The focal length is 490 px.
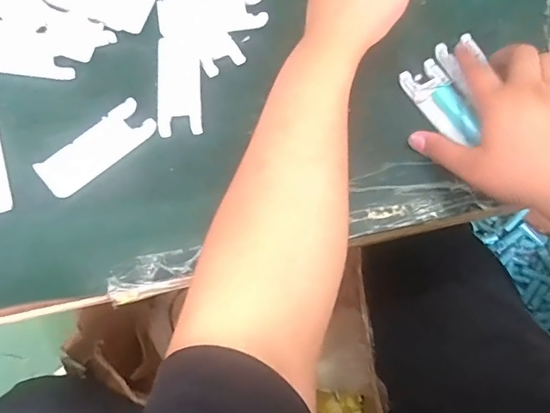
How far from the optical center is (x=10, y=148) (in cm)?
44.6

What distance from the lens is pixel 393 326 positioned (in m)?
0.573

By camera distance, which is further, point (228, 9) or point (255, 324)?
point (228, 9)

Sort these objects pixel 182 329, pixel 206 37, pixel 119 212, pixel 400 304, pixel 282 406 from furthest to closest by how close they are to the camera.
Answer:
pixel 400 304, pixel 206 37, pixel 119 212, pixel 182 329, pixel 282 406

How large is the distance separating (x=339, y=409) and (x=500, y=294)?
1.216 feet

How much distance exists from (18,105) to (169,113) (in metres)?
0.143

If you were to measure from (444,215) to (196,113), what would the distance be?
241 millimetres

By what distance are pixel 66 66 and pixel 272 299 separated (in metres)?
0.310

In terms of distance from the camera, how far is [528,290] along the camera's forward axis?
104.0cm

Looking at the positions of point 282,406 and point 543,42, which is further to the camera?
point 543,42

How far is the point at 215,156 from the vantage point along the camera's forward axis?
45.4 cm

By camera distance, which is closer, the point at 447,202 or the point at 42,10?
the point at 447,202

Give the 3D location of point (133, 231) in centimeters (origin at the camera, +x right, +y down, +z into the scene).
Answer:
(-12.2, 2.1, 42.7)

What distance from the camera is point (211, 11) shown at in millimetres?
488

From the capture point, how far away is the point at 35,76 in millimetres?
468

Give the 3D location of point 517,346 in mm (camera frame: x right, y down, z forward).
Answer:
(260, 149, 535)

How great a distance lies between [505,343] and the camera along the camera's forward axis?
536 mm

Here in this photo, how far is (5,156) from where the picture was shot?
17.42 inches

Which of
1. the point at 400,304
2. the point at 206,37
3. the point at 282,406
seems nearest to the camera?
the point at 282,406

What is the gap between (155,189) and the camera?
440 mm

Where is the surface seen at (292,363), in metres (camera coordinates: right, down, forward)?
(0.012, 0.106, 0.337)

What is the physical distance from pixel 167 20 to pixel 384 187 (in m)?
0.266

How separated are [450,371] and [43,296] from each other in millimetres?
412
